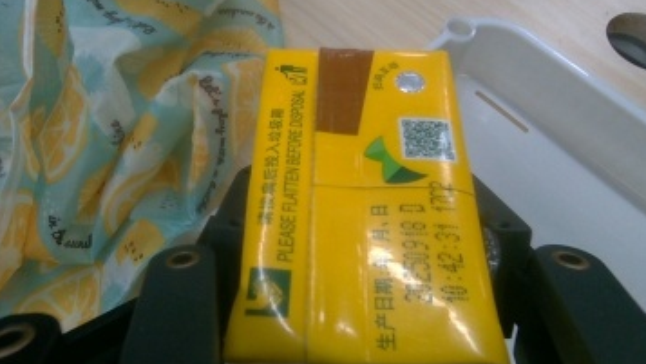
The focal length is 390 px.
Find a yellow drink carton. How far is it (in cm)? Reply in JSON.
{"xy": [364, 303], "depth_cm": 6.6}
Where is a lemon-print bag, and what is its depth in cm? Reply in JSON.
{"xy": [100, 44], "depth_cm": 14.7}
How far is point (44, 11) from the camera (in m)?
0.15
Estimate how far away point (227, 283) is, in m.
0.07
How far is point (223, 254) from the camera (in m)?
0.07
